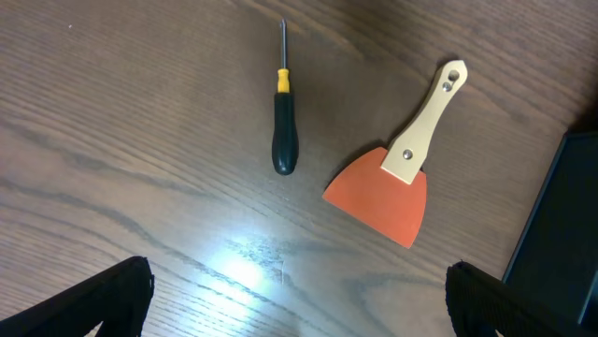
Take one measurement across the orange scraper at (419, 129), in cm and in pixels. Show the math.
Actual size ≈ 17.9 cm
Endpoints: (365, 223), (460, 61)
Apparent size = √((460 - 365)² + (223 - 61)²) = 188 px
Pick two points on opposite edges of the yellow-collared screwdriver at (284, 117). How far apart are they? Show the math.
Actual size ≈ 15.1 cm
Endpoints: (284, 20), (284, 174)
Apparent size = 174 - 20 = 154 px
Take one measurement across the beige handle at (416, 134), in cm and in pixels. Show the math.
Actual size ≈ 12.3 cm
Endpoints: (395, 175), (456, 61)
Apparent size = √((456 - 395)² + (175 - 61)²) = 129 px
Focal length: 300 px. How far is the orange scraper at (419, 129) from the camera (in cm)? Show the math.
Depth = focal length × actual size / apparent size = 300 × 17.9 / 188 = 28.6 cm
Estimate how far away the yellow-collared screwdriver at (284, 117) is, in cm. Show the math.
Depth = focal length × actual size / apparent size = 300 × 15.1 / 154 = 29.4 cm
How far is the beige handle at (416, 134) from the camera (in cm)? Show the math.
Depth = focal length × actual size / apparent size = 300 × 12.3 / 129 = 28.6 cm
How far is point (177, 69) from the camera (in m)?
0.294
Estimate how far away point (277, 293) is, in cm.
29.8
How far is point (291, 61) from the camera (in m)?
0.298
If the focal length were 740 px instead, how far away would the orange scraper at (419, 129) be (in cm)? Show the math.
Depth = focal length × actual size / apparent size = 740 × 17.9 / 188 = 70.5 cm
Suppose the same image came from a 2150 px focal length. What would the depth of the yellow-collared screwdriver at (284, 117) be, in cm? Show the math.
Depth = focal length × actual size / apparent size = 2150 × 15.1 / 154 = 210.8 cm
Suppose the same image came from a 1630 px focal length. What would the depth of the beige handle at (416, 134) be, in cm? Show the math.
Depth = focal length × actual size / apparent size = 1630 × 12.3 / 129 = 155.4 cm
